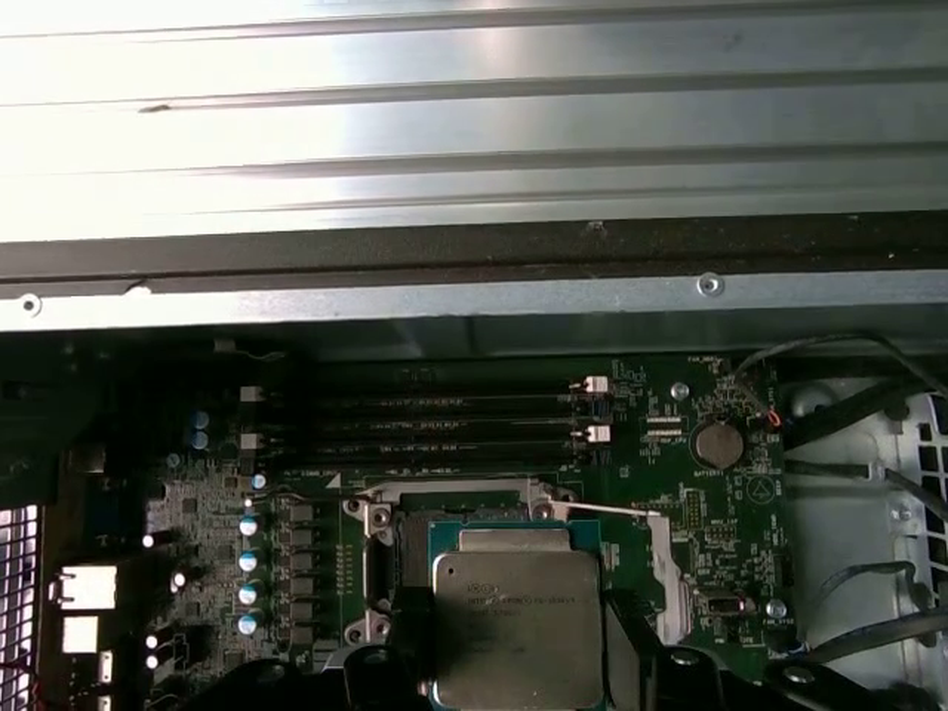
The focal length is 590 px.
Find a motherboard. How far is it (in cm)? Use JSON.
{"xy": [317, 489], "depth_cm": 26.1}
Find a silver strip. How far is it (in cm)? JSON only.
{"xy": [142, 307], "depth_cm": 11.8}
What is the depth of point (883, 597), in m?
0.258
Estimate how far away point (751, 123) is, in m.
0.301
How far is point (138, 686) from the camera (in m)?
0.249
